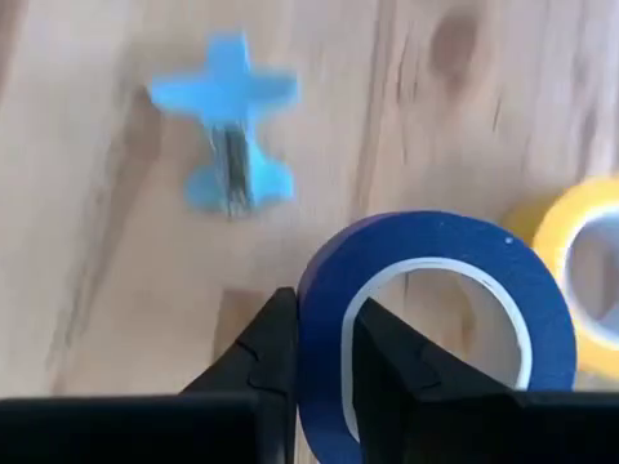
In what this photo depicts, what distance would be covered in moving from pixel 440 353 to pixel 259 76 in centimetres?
8.1

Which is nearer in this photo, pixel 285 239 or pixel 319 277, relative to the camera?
pixel 319 277

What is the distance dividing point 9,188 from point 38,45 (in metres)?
0.05

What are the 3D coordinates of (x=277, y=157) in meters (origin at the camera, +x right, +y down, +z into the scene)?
(-0.011, -0.026, 0.149)

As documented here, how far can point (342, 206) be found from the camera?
0.490 feet

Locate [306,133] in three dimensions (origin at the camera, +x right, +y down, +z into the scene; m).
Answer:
(-0.001, -0.035, 0.151)

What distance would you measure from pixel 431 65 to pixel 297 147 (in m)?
0.06

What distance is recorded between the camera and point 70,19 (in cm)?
14.5

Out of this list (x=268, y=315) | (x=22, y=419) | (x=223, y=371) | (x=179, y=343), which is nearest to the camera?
(x=22, y=419)

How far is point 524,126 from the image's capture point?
6.31 inches

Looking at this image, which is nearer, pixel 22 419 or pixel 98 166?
pixel 22 419

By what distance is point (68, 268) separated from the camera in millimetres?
137

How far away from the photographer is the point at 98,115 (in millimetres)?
143

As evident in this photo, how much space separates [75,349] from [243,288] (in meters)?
0.06

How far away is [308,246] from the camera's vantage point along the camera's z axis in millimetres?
147

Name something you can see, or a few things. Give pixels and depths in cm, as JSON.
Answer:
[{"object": "blue tape roll", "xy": [437, 324], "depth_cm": 14.9}, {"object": "worktop", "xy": [19, 193], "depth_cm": 13.7}, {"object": "small blue stapler remover", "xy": [227, 123], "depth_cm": 10.2}]

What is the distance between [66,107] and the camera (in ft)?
0.47

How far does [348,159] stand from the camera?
151 mm
